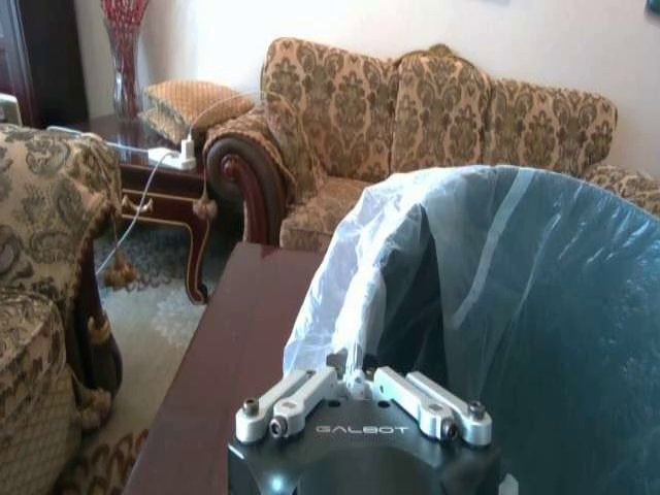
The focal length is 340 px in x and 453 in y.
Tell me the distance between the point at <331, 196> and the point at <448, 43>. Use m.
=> about 1.18 meters
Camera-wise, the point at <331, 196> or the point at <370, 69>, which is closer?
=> the point at <331, 196>
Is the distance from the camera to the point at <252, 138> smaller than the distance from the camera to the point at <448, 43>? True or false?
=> true
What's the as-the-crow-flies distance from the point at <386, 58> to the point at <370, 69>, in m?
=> about 0.29 meters
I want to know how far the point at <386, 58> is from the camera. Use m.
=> about 2.09 meters
